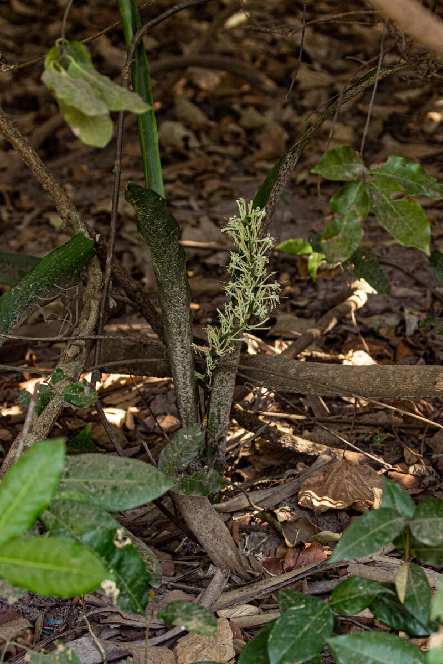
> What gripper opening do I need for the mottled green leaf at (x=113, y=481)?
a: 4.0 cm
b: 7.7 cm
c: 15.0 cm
a
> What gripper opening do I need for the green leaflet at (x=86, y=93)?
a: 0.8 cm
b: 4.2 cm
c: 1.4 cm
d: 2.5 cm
b
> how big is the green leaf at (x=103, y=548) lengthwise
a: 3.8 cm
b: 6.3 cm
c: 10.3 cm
c
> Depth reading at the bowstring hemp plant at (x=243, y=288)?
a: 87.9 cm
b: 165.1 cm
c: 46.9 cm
a
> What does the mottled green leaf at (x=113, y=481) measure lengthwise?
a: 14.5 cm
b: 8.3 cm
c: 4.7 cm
b
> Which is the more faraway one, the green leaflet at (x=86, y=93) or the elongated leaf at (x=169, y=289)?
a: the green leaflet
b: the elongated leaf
b
